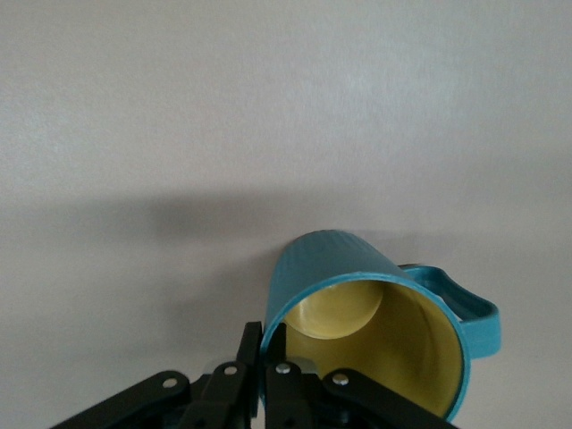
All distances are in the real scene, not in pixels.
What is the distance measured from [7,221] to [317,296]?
0.201 meters

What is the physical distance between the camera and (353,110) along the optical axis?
0.672 feet

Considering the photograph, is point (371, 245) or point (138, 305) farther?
point (138, 305)

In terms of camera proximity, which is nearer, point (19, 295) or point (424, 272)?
point (424, 272)

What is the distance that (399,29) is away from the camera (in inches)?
7.76

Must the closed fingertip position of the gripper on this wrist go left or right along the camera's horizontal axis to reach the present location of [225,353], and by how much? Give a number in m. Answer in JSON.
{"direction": "left", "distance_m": 0.031}

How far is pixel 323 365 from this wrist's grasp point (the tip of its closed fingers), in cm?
4.9

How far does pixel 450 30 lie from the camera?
0.197 metres

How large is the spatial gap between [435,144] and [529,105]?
5.9 cm

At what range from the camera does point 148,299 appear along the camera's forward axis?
22.6cm

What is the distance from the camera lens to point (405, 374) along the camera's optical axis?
0.166 metres

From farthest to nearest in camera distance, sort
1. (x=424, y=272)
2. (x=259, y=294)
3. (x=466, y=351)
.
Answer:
(x=259, y=294) → (x=424, y=272) → (x=466, y=351)

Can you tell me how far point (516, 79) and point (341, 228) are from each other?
0.135 metres

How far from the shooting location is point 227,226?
21.7 centimetres

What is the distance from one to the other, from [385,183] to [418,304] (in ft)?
0.257

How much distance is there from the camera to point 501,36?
0.198m

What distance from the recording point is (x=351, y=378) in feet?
0.356

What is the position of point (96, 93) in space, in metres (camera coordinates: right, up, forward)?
(-0.114, 0.073, 0.203)

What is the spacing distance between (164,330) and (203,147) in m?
0.123

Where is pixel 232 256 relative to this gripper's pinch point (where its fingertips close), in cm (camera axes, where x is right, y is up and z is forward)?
(-2.4, 3.4, 5.7)

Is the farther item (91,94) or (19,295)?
(19,295)

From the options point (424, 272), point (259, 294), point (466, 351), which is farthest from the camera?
point (259, 294)

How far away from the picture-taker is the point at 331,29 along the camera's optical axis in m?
0.197

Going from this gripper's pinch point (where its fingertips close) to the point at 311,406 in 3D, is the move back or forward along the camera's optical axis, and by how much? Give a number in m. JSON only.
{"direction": "back", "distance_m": 0.060}

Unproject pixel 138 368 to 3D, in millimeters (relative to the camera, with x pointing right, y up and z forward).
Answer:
(-102, -104, 234)

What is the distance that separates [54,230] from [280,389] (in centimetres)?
18.9

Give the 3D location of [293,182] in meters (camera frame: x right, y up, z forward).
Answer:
(0.003, 0.020, 0.212)
